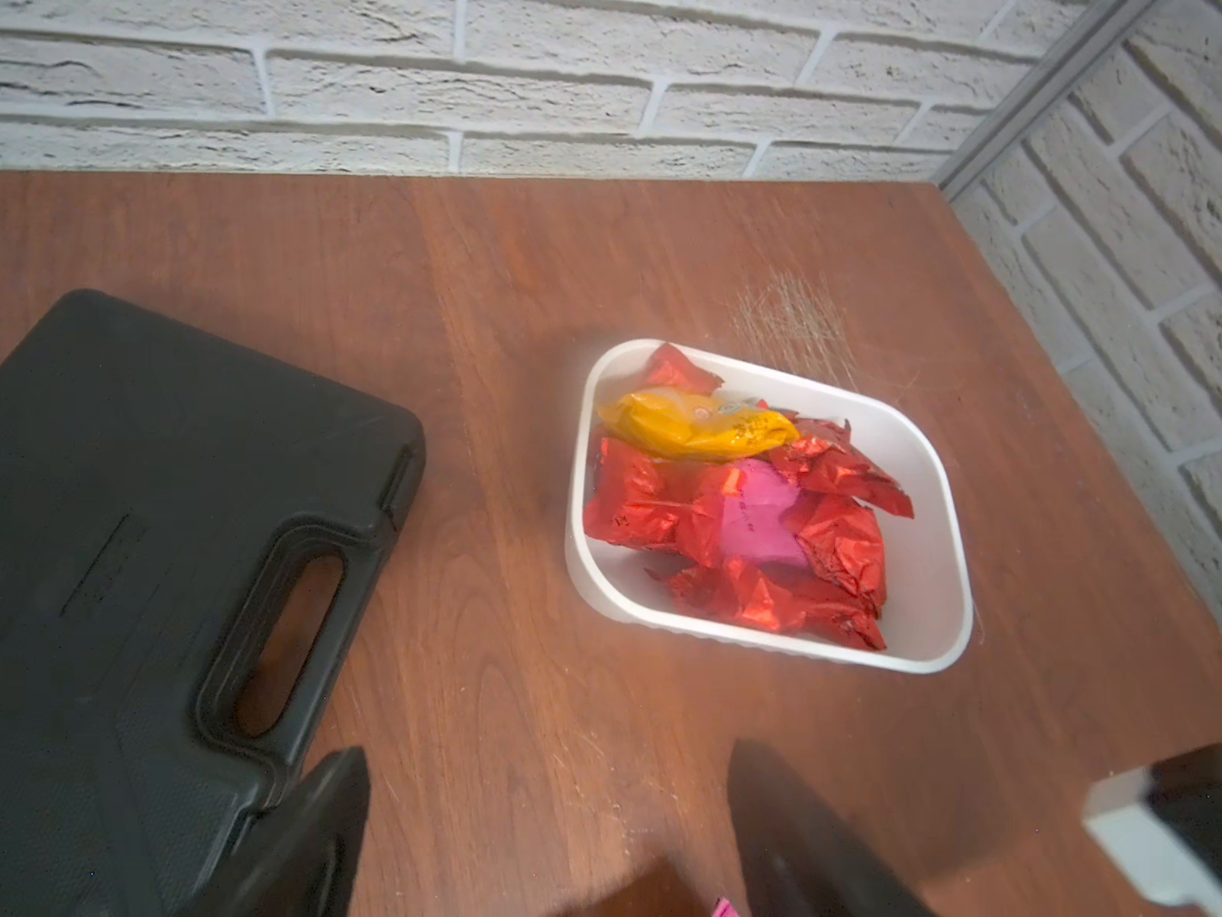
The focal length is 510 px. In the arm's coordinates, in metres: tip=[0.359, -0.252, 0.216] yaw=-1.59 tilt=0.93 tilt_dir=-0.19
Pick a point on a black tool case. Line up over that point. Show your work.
Black tool case: pixel (62, 575)
Where the gripper would land: (468, 745)
Offset right in the image ≈ -0.173 m
Offset up in the image ≈ 0.061 m
Image right, in the arm's axes = (cos(yaw), sin(yaw)) = (cos(-1.59), sin(-1.59)) = (-0.019, -1.000)
Image up, in the arm's axes = (-sin(yaw), cos(yaw)) = (1.000, -0.019)
Move = offset right * image right + offset up * image up = -0.173 * (-0.019, -1.000) + 0.061 * (1.000, -0.019) = (0.064, 0.172) m
New position = tip + move = (0.359, -0.252) + (0.064, 0.172) = (0.423, -0.080) m
Length of the move = sqrt(0.064^2 + 0.172^2) = 0.184 m
Already lined up (within 0.02 m)? 0.184 >= 0.02, so no
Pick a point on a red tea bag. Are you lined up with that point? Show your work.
Red tea bag: pixel (820, 463)
Where the gripper would land: (468, 745)
Offset right in the image ≈ 0.196 m
Offset up in the image ≈ 0.142 m
Image right, in the arm's axes = (cos(yaw), sin(yaw)) = (cos(-1.59), sin(-1.59)) = (-0.019, -1.000)
Image up, in the arm's axes = (-sin(yaw), cos(yaw)) = (1.000, -0.019)
Move = offset right * image right + offset up * image up = 0.196 * (-0.019, -1.000) + 0.142 * (1.000, -0.019) = (0.138, -0.199) m
New position = tip + move = (0.359, -0.252) + (0.138, -0.199) = (0.497, -0.451) m
Length of the move = sqrt(0.138^2 + (-0.199)^2) = 0.242 m
Lined up (within 0.02 m)? 0.242 >= 0.02, so no
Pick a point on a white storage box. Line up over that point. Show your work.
White storage box: pixel (927, 609)
Where the gripper would land: (468, 745)
Offset right in the image ≈ 0.273 m
Offset up in the image ≈ 0.069 m
Image right, in the arm's axes = (cos(yaw), sin(yaw)) = (cos(-1.59), sin(-1.59)) = (-0.019, -1.000)
Image up, in the arm's axes = (-sin(yaw), cos(yaw)) = (1.000, -0.019)
Move = offset right * image right + offset up * image up = 0.273 * (-0.019, -1.000) + 0.069 * (1.000, -0.019) = (0.064, -0.274) m
New position = tip + move = (0.359, -0.252) + (0.064, -0.274) = (0.423, -0.526) m
Length of the move = sqrt(0.064^2 + (-0.274)^2) = 0.281 m
Already lined up (within 0.02 m)? 0.281 >= 0.02, so no
